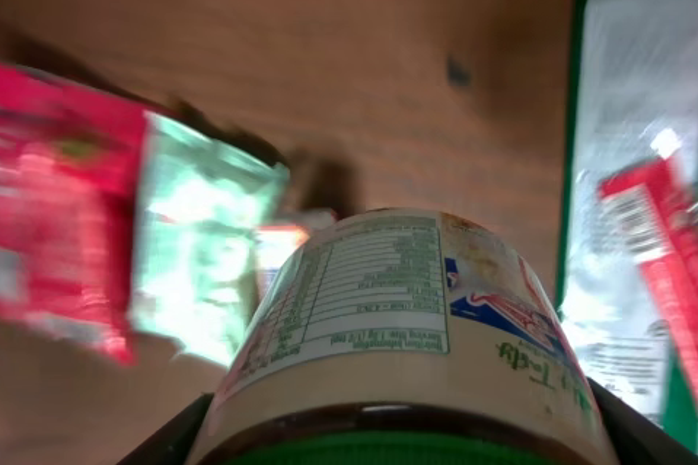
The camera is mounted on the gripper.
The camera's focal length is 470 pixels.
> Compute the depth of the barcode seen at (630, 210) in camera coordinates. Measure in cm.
21.4 centimetres
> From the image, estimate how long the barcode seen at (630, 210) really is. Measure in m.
0.033 metres
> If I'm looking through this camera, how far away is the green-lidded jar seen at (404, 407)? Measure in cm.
5.9 centimetres
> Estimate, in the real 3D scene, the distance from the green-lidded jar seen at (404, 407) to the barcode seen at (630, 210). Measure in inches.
7.6 inches
